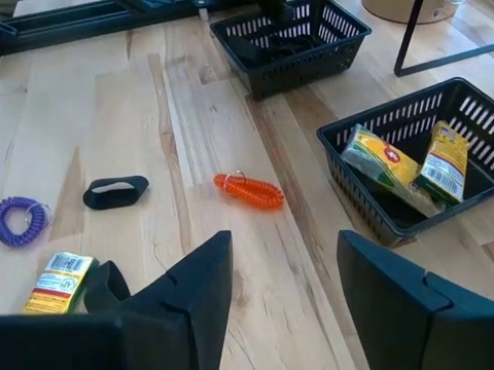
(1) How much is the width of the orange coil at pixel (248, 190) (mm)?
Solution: 24mm
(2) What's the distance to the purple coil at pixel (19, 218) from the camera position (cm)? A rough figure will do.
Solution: 31cm
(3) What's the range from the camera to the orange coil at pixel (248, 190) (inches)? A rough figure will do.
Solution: 12in
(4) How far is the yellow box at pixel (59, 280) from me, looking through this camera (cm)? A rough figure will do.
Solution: 25cm
